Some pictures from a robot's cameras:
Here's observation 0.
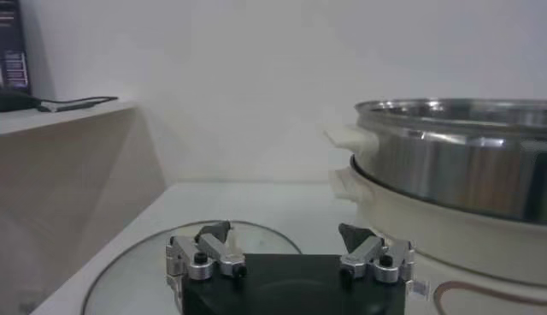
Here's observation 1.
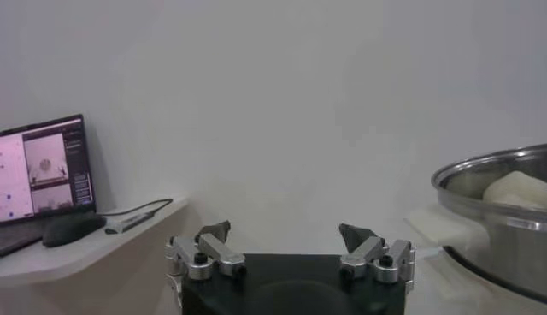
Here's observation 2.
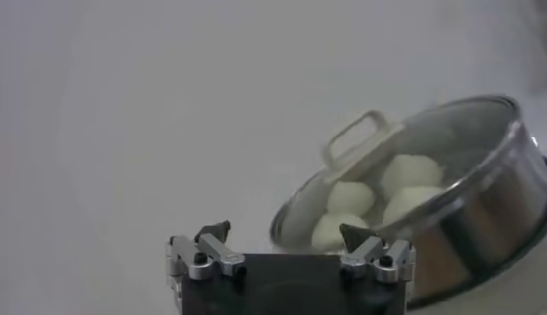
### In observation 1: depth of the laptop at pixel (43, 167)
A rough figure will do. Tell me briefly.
72 centimetres from the camera.

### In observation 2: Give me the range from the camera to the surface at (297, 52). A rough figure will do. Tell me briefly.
Close to 64 centimetres.

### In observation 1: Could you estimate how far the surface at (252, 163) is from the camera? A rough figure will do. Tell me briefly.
Close to 67 centimetres.

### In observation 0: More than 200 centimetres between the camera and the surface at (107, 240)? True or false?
False

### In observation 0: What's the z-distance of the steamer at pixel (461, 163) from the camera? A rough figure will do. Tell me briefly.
22 centimetres from the camera.

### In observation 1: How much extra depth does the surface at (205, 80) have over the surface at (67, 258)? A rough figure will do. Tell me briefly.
by 28 centimetres

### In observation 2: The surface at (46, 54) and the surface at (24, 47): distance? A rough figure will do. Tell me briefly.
Roughly 4 centimetres.

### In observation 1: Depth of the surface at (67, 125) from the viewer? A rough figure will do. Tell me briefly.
That's 72 centimetres.

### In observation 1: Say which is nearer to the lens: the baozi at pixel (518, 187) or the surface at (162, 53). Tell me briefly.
That's the baozi at pixel (518, 187).

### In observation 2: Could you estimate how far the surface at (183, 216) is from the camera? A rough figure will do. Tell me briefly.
I'd say 63 centimetres.

